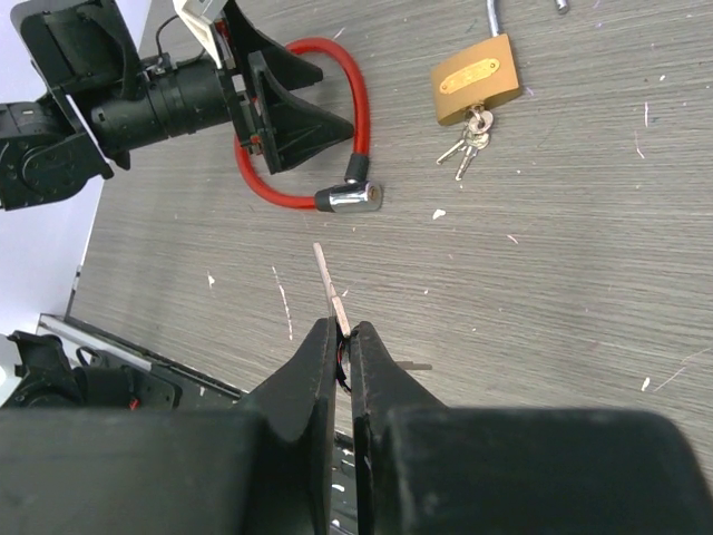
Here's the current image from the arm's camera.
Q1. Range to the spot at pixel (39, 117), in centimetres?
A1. 35.9 cm or so.

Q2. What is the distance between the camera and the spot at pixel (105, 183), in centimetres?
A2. 73.5 cm or so.

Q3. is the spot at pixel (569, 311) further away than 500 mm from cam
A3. no

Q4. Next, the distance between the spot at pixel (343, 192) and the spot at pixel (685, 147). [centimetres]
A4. ~24.7 cm

